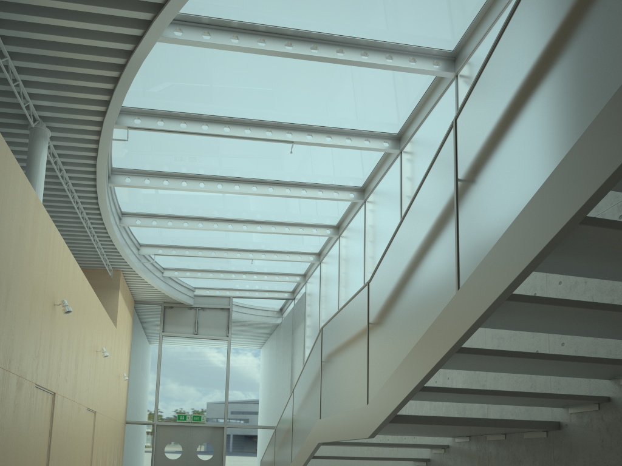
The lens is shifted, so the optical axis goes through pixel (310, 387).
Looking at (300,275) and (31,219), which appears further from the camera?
(300,275)

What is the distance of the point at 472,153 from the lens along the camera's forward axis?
8.57ft

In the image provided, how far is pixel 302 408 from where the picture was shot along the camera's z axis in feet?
21.0

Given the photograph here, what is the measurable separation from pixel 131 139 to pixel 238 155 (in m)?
1.61

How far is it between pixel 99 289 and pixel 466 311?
11205mm

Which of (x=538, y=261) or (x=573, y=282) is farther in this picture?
(x=573, y=282)

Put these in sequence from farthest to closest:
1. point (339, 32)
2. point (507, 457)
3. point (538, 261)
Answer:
point (339, 32)
point (507, 457)
point (538, 261)

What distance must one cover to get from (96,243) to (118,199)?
54.1 inches

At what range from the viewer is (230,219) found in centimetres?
1063

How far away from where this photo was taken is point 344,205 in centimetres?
1020

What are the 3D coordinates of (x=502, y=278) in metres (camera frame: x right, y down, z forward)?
(0.84, -0.48, 2.27)

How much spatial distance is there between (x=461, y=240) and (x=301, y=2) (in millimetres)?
4285

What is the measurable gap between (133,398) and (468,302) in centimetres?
1352

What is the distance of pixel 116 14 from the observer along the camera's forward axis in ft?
15.8

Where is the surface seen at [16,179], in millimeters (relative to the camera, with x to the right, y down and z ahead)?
(-2941, -2075, 5157)

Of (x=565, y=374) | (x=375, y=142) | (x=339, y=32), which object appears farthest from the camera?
(x=375, y=142)

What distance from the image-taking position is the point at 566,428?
4043mm

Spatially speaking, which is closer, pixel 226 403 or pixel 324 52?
pixel 324 52

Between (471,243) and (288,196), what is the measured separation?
23.9 feet

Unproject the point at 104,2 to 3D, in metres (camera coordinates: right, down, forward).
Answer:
(-1.89, -3.52, 4.72)

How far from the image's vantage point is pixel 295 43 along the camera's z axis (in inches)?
229

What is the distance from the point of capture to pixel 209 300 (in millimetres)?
15567

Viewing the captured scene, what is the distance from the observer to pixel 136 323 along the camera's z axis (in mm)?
15000
